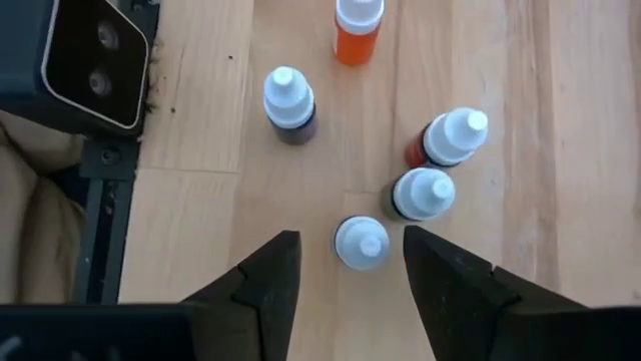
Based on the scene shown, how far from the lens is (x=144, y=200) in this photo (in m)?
0.14

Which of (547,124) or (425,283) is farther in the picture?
(547,124)

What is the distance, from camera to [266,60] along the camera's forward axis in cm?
14.9

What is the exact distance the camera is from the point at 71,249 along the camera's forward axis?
14.2 cm

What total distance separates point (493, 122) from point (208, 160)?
128 millimetres

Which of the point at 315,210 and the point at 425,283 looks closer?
the point at 425,283

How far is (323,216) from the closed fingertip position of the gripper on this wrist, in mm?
32

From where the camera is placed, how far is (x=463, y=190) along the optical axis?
14.1 cm

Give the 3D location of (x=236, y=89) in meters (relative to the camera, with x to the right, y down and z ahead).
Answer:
(-0.038, -0.042, 0.147)

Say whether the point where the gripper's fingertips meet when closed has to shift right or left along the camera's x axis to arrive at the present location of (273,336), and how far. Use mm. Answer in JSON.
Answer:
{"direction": "left", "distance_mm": 21}

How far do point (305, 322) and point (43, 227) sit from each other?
0.402 ft

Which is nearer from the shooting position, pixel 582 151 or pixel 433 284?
pixel 433 284

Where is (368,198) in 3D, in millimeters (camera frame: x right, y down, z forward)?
(20, 7, 140)

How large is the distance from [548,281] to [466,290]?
9.7cm

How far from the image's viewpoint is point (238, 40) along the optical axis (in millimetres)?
150

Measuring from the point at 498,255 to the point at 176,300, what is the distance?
0.14m

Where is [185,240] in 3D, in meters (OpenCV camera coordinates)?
(-0.058, 0.024, 0.138)

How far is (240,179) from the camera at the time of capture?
141mm

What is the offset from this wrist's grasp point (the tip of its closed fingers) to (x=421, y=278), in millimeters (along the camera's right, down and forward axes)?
(17, 8, -20)

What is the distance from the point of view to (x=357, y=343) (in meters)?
0.13

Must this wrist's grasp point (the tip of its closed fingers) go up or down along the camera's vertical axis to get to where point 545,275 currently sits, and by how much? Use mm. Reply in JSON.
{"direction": "down", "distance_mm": 21}

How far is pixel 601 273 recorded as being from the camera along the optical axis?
136 mm

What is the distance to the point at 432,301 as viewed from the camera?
0.08 meters

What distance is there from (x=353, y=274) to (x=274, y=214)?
0.136 feet

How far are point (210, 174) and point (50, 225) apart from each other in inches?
2.96
